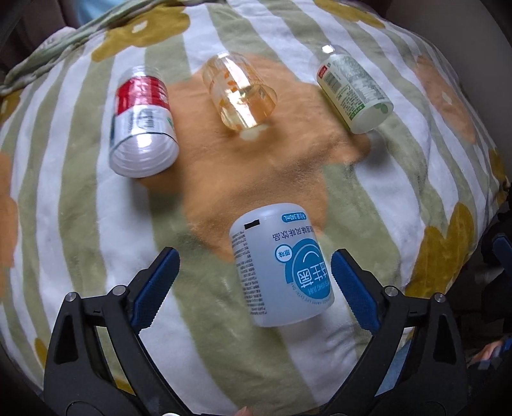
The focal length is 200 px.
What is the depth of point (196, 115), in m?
0.200
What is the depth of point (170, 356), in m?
0.116
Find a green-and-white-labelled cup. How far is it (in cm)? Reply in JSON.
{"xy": [354, 88], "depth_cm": 16.6}
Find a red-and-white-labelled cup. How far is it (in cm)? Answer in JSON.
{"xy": [142, 124], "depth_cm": 12.8}
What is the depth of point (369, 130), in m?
0.205
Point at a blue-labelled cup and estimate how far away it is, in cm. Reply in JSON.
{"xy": [281, 269], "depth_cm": 10.8}
